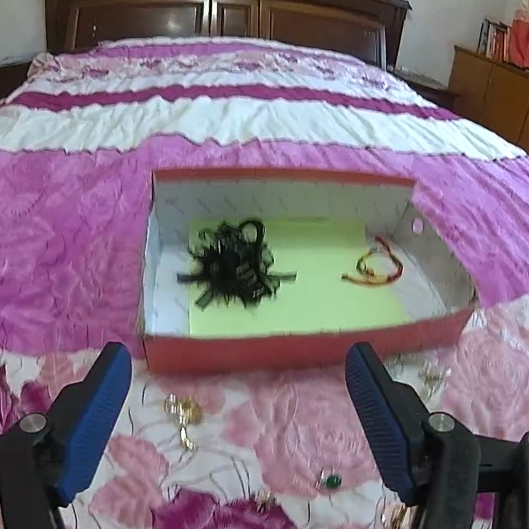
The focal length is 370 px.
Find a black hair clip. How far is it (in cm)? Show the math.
Position in the image: (235, 268)
Edge pixels: (204, 227), (256, 307)
Apparent size = sqrt((256 - 204)^2 + (307 - 227)^2) = 95 px
Real size: about 8.5 cm
Distance from the camera = focal length * real size / apparent size = 370 * 8.5 / 95 = 33.1 cm
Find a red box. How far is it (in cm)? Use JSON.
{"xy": [300, 352], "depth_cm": 24.3}
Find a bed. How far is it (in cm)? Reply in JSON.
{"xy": [2, 236], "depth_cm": 33.1}
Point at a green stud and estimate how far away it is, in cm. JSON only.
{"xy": [333, 481], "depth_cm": 19.2}
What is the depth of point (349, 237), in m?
0.38
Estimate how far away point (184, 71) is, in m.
1.09
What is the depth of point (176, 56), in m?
1.28
